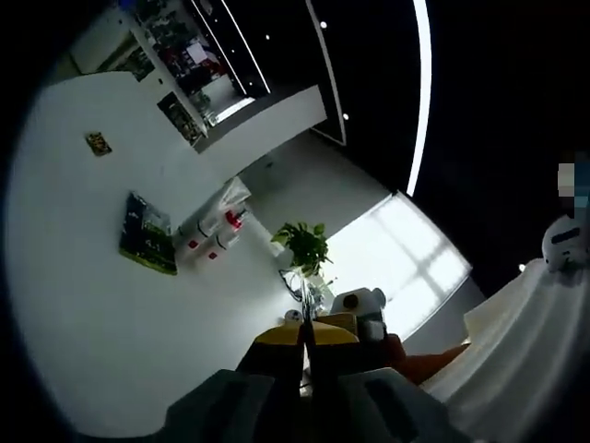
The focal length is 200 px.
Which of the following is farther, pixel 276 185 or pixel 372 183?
pixel 276 185

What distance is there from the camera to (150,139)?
16.16 inches

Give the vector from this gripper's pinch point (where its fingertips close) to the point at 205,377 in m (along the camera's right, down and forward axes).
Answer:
(-0.130, 0.143, 0.058)

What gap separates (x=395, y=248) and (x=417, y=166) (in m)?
1.12

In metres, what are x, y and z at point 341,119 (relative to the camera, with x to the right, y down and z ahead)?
(0.605, -1.832, 2.711)

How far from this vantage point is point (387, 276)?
2293 millimetres

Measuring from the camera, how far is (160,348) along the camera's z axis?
0.15m

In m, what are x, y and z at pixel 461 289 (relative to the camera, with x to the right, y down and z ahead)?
(2.196, 0.776, 1.975)

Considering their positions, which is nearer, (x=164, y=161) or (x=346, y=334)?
(x=346, y=334)

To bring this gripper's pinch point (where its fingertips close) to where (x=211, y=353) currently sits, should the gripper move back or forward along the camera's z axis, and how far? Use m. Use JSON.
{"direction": "forward", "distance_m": 0.108}

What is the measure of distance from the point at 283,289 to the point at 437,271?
2284 millimetres

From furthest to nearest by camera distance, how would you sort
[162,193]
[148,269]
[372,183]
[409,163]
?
[372,183]
[409,163]
[162,193]
[148,269]

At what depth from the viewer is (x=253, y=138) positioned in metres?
2.51

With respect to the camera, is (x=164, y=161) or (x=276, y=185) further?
(x=276, y=185)

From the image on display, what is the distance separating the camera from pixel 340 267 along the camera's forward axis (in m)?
2.48

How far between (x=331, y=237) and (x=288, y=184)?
3.919ft

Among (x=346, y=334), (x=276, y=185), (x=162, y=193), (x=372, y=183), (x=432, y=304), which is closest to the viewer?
(x=346, y=334)

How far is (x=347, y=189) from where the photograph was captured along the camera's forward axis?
2941 millimetres

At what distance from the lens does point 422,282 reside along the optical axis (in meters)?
2.15

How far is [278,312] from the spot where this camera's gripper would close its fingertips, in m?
0.56

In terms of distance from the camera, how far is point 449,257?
7.170 feet

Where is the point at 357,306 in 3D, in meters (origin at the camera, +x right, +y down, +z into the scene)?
(0.073, 0.101, 0.249)

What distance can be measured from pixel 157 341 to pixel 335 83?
10.186ft

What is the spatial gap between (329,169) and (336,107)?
1071mm

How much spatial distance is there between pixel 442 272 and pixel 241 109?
376.4cm

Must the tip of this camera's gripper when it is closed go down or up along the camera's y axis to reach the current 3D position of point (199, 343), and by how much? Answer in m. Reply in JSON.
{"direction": "down", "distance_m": 0.112}

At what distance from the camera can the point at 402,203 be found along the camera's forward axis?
8.752 feet
